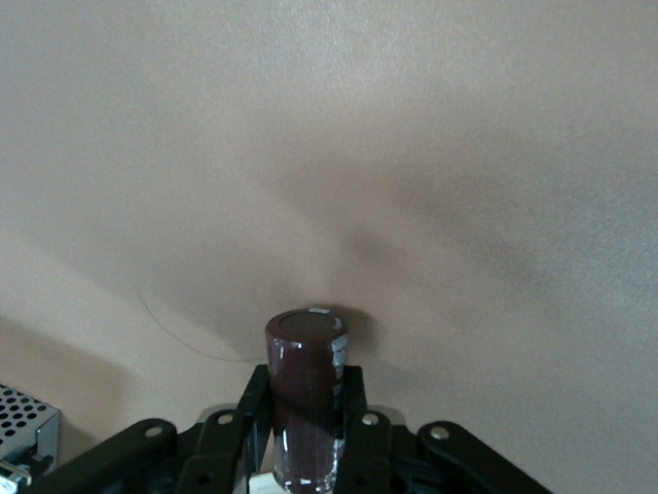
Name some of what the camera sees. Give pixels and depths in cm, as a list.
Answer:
- capacitor (305, 395): 13.2 cm

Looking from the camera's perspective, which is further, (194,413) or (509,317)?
(194,413)

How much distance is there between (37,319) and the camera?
19.6 centimetres

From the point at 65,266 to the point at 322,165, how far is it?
13.1cm

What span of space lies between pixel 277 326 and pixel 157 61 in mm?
105

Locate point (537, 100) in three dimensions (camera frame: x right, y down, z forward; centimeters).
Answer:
(6.4, -4.7, 12.4)

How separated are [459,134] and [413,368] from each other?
9.3 centimetres

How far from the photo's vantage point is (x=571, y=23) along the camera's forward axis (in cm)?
11.6

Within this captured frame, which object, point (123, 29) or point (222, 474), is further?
point (123, 29)

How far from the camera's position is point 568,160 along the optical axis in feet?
0.420

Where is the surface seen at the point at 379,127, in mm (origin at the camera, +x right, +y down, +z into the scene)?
(16, -42, 136)

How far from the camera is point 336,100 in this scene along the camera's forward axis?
136 mm

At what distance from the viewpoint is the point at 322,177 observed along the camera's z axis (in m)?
0.145

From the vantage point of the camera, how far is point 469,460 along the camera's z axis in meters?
0.098

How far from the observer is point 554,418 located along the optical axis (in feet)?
0.519

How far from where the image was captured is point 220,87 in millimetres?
142

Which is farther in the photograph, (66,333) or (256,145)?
(66,333)

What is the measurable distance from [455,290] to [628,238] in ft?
0.192
